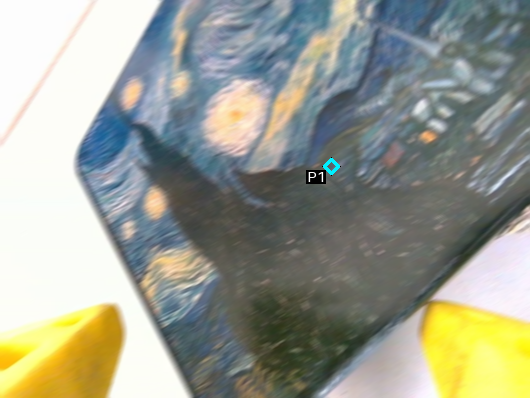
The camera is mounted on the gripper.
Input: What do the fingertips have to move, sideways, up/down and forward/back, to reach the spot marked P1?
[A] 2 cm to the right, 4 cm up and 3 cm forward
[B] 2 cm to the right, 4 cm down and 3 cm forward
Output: A
